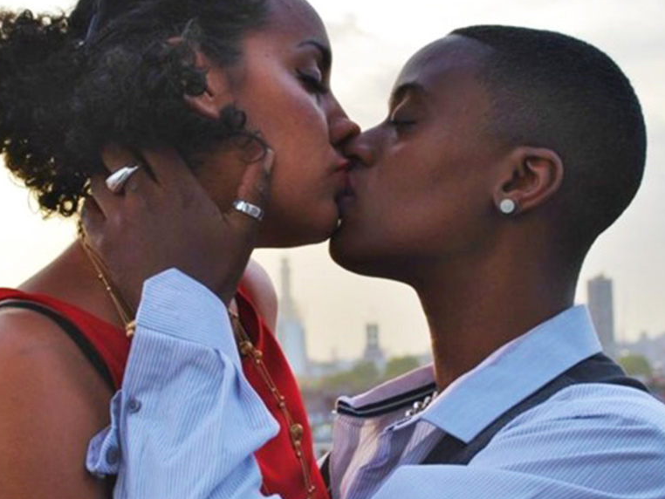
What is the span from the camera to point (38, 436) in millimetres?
2195

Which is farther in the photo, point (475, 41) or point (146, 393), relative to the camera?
point (475, 41)

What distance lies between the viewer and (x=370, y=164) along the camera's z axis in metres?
2.59

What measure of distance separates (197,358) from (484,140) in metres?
0.62

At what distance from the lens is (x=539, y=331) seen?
2496mm

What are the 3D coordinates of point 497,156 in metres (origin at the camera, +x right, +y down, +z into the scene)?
(0.26, -0.14, 2.53)

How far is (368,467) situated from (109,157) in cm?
69

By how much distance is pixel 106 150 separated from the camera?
2301 millimetres

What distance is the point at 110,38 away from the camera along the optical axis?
237cm

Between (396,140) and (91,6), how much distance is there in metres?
0.53

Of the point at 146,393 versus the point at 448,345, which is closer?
the point at 146,393

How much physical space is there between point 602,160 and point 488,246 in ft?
0.73

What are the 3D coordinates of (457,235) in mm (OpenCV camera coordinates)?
(196, -21, 2539)

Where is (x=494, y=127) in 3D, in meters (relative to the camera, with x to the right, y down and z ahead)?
(0.25, -0.19, 2.53)

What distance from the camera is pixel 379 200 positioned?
101 inches

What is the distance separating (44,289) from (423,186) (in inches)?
24.1

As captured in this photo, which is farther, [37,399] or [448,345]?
[448,345]

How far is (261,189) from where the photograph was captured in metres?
2.35

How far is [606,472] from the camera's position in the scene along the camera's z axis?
223 cm

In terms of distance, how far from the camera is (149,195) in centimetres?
228

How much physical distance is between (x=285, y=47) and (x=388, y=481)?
0.68 m
